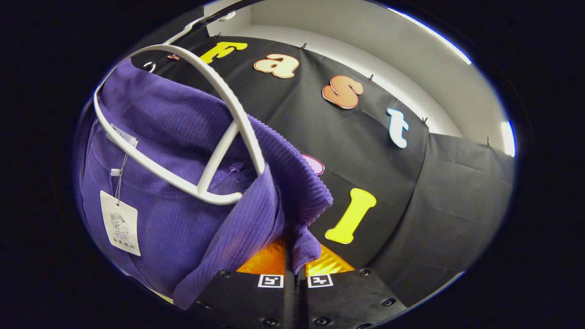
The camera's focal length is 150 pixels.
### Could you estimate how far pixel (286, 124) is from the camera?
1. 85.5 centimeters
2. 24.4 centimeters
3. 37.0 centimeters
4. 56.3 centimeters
4

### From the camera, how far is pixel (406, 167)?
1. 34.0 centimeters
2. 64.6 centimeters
2

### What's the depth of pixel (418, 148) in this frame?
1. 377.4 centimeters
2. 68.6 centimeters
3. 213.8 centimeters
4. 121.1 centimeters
2

